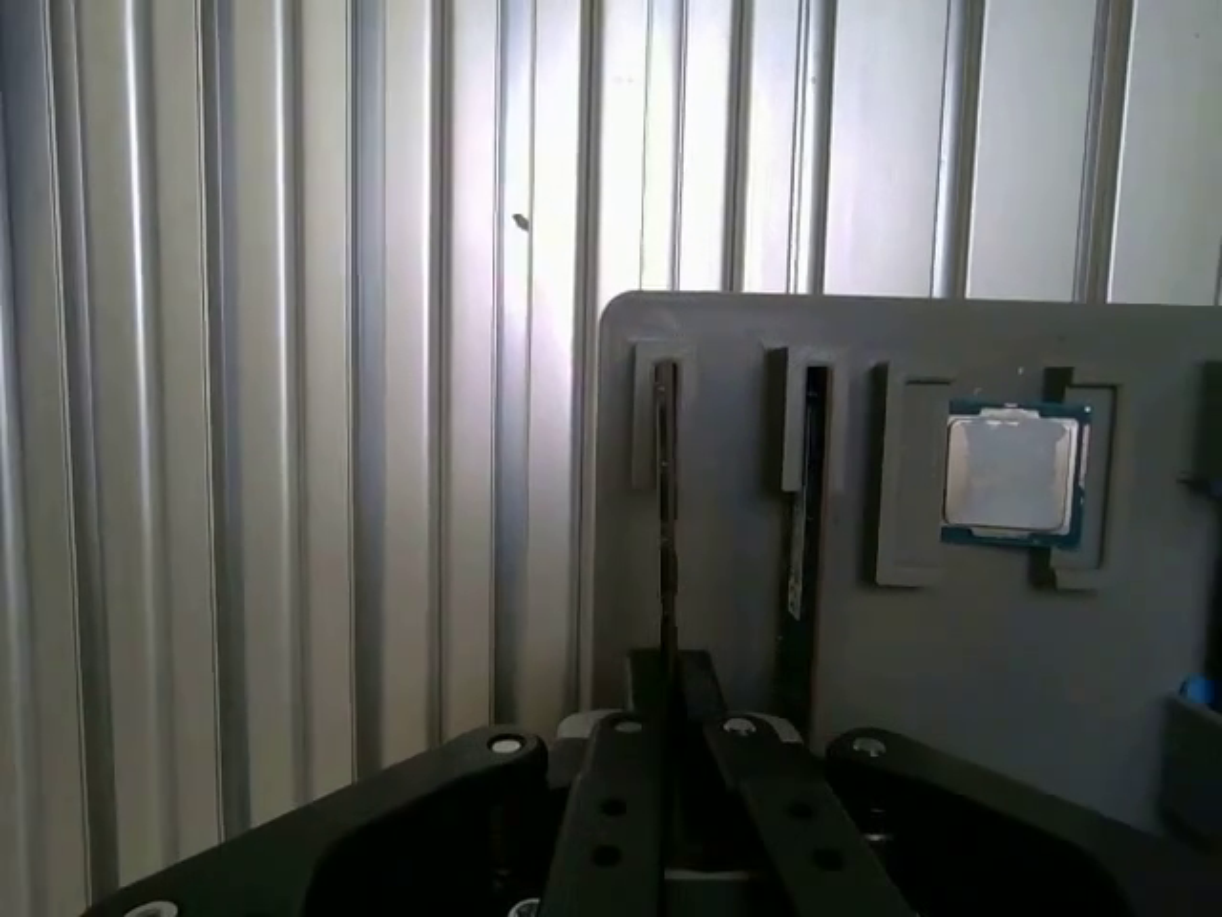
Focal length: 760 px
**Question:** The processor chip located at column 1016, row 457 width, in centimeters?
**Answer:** 3.3 cm

